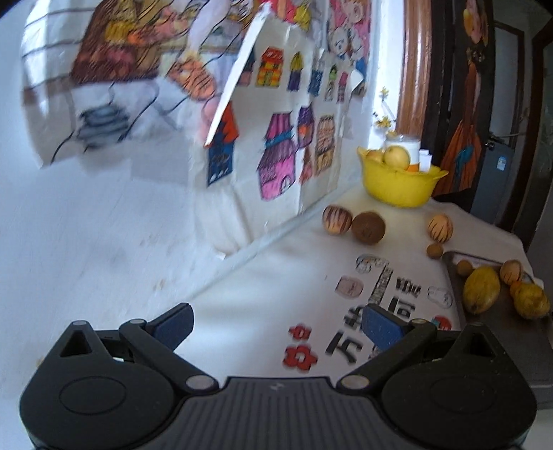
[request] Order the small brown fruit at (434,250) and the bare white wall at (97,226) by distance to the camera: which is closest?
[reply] the bare white wall
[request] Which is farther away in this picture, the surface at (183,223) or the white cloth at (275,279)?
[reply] the white cloth at (275,279)
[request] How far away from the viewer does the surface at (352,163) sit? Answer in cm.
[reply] approximately 59.6 cm
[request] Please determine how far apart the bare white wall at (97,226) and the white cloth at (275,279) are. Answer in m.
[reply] approximately 0.211 m
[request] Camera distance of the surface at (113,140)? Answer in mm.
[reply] approximately 156 mm
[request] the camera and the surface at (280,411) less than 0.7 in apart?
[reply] no
